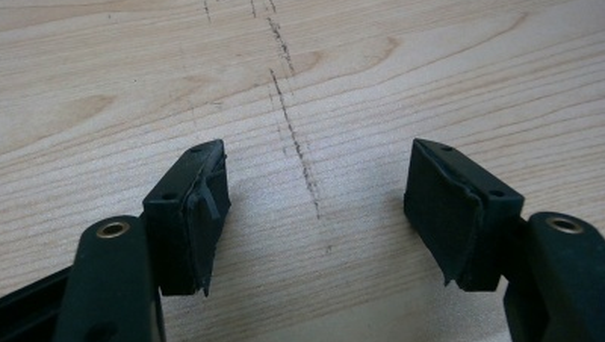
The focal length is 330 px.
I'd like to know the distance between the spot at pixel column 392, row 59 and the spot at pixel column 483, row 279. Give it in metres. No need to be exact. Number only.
0.10
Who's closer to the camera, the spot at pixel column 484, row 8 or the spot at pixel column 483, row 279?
spot at pixel column 483, row 279
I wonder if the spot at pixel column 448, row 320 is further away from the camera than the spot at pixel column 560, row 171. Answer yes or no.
No.
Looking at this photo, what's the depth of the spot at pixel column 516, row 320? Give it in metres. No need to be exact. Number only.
0.07
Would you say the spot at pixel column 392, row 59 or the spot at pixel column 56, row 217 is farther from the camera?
spot at pixel column 392, row 59
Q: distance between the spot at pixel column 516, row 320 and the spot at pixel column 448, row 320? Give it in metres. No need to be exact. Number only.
0.03
